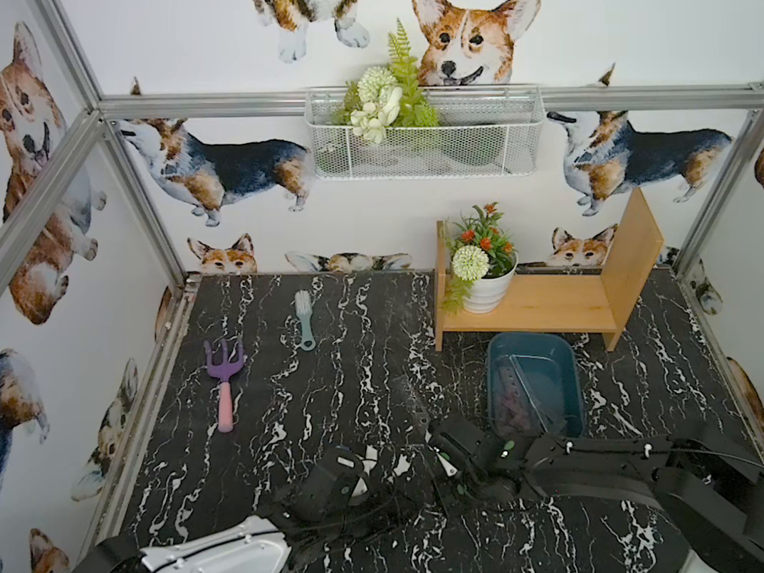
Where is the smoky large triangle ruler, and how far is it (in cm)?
(522, 411), 99.8 cm
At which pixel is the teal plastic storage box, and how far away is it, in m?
(535, 379), 1.056 m
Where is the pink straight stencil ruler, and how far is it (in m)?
(516, 413), 0.998 m
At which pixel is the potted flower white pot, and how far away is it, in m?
(482, 261), 0.934 m
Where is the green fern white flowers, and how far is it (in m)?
(382, 99), 0.805 m
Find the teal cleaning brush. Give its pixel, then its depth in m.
(302, 296), 1.181 m
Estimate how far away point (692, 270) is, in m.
1.25
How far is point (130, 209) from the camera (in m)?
1.08
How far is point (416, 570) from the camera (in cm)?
83.0
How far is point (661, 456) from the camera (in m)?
0.51
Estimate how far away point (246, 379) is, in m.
1.06
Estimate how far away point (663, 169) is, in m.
1.09
